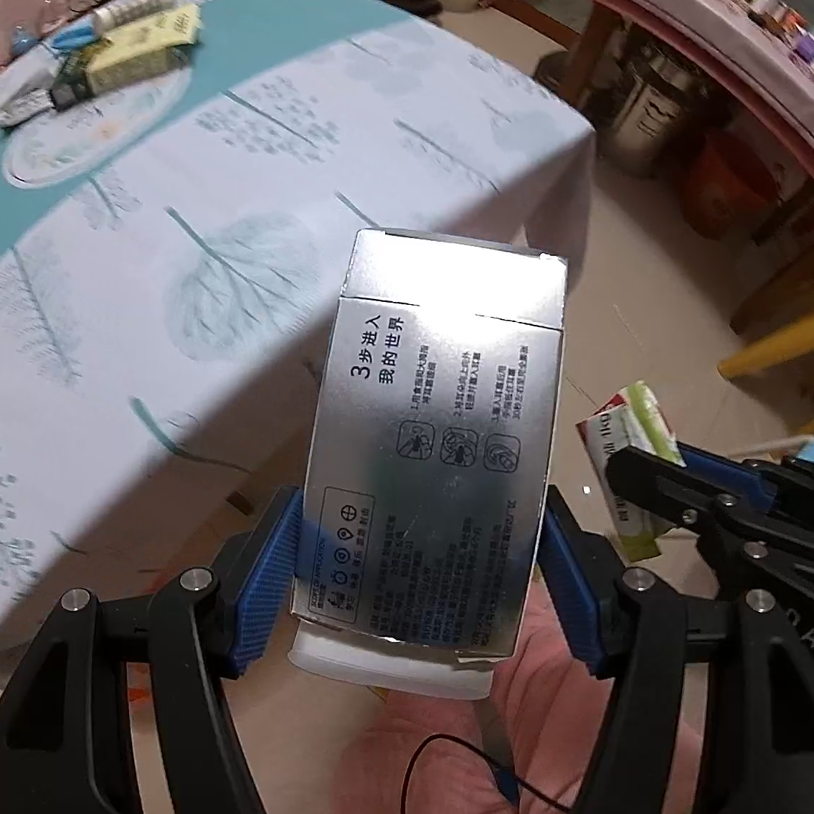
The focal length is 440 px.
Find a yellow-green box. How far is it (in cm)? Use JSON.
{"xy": [145, 59], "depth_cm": 27.2}
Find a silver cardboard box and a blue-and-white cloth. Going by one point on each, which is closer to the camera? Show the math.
Silver cardboard box: pixel (439, 439), depth ≈ 11.2 cm
Blue-and-white cloth: pixel (217, 224), depth ≈ 24.3 cm
Comparison: 11.2 < 24.3
Answer: silver cardboard box
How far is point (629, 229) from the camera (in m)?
1.249
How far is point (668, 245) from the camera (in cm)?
125.9
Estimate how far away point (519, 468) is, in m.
0.110
